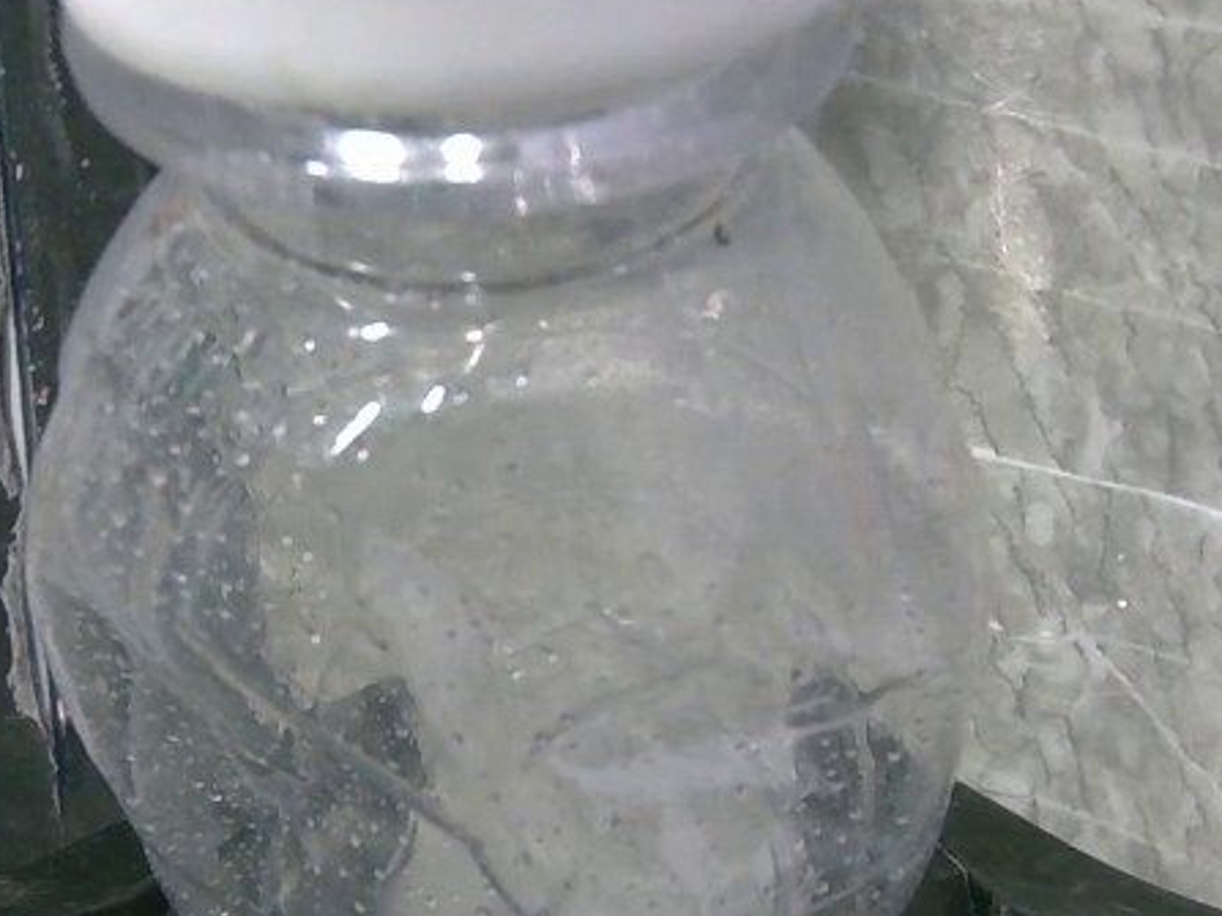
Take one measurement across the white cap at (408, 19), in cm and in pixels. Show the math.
Actual span ≈ 20.2 cm
Endpoints: (75, 19), (807, 19)
Span in the image = 807 - 75 = 732 px
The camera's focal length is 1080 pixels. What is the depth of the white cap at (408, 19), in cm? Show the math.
Depth = focal length * actual span / span in the image = 1080 * 20.2 / 732 = 29.8 cm
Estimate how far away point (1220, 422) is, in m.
0.24
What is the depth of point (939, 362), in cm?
25.2
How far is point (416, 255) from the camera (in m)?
0.30
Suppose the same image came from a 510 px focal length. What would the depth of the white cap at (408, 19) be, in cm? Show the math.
Depth = focal length * actual span / span in the image = 510 * 20.2 / 732 = 14.1 cm
